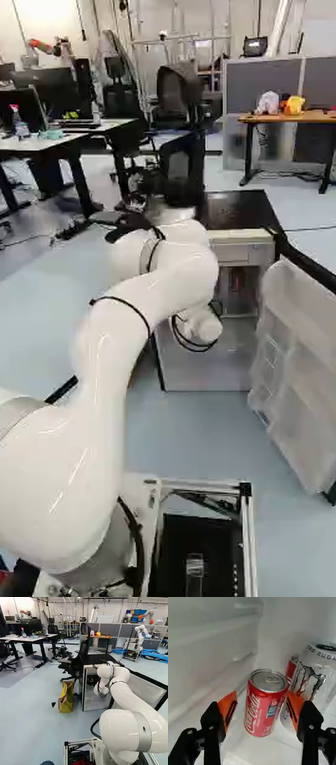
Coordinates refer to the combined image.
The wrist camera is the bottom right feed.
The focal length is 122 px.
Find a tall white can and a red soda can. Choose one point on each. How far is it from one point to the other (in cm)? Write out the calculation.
Tall white can: at (316, 674), depth: about 14.5 cm
Red soda can: at (265, 705), depth: about 15.6 cm
Gap across the image: about 7.2 cm
Depth gap = 15.6 - 14.5 = 1.1 cm
Distance = sqrt(gap across the image^2 + depth gap^2) = sqrt(7.2^2 + 1.1^2) = 7.3 cm
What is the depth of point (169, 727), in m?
0.130
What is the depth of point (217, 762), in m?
0.091
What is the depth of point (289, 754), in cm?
32.8
